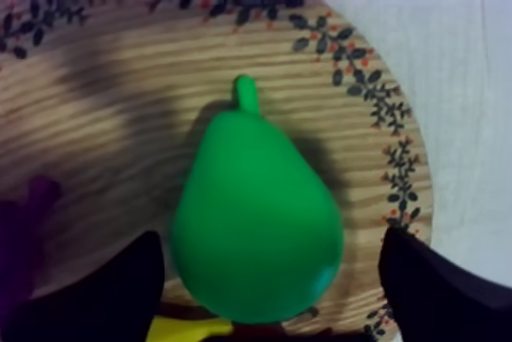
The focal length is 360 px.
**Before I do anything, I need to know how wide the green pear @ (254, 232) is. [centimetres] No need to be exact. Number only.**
7

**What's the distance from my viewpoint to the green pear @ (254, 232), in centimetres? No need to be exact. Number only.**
13

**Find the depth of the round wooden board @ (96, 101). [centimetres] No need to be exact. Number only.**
14

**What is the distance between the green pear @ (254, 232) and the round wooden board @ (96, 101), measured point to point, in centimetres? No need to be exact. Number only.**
9

